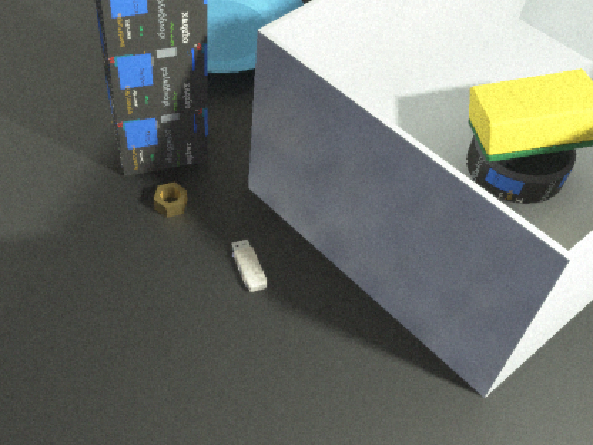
From the lens, the sponge seen at (x=538, y=114) is about 642 millimeters away.
From the viewpoint of this photo, the plug seen at (x=248, y=266) is 624 millimeters away.
The distance between the camera and pixel (x=127, y=341) comes out to 580 millimeters.
Looking at pixel (x=495, y=70) and the box seen at (x=153, y=44), the one further back is pixel (x=495, y=70).
The distance between the lens and pixel (x=549, y=194) is 691 millimeters.
The distance from the camera to pixel (x=251, y=42) is 806 millimeters.
The distance between the lens and pixel (x=481, y=207) is 479 millimeters.
The depth offset of pixel (x=64, y=144) relative to pixel (x=154, y=372) is 135 millimeters.
